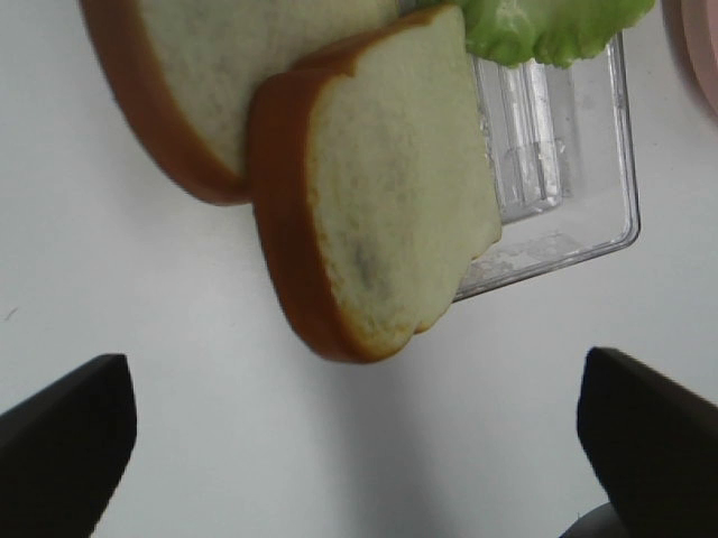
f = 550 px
| the spot at (645, 130) depth value (millimeters) | 282 |
| depth reading for the spot at (417, 39) (millimeters) | 193 |
| the spot at (189, 158) distance from lens (millimeters) | 145 |
| distance the spot at (222, 498) to the spot at (605, 356) (millimeters) | 236 |
